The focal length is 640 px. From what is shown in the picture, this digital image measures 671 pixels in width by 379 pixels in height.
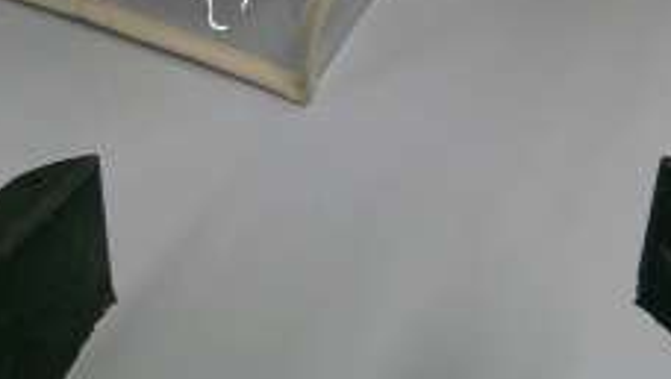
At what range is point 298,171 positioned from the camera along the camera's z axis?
23.6cm

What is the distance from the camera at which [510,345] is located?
20.3 cm

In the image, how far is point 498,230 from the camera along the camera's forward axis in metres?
0.227

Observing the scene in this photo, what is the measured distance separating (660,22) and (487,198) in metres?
0.142

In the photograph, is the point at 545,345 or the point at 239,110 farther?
the point at 239,110

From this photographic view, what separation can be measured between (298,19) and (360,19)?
0.054m

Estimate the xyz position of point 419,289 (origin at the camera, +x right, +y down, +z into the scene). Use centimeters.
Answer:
(2.7, 3.2, 21.2)

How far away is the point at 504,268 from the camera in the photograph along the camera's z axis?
21.9 cm

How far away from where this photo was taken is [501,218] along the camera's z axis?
9.05 inches

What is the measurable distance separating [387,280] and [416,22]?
0.131 meters

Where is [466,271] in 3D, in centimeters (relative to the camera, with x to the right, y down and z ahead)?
(4.3, 2.7, 21.7)

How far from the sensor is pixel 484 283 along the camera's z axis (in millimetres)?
215

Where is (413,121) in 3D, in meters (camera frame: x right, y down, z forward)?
(0.031, -0.027, 0.253)

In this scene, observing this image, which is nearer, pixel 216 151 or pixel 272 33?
pixel 216 151

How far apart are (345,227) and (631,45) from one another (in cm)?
16.5

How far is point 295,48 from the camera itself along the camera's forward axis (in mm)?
272

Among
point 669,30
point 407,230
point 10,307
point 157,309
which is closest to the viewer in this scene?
point 10,307

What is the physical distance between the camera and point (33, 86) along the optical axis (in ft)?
0.826

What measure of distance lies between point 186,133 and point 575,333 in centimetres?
15.3

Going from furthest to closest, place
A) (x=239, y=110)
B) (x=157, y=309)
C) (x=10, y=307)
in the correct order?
(x=239, y=110), (x=157, y=309), (x=10, y=307)

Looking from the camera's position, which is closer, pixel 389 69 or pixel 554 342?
pixel 554 342

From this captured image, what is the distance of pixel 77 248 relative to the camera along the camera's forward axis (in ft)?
0.273

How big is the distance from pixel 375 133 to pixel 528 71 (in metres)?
0.077
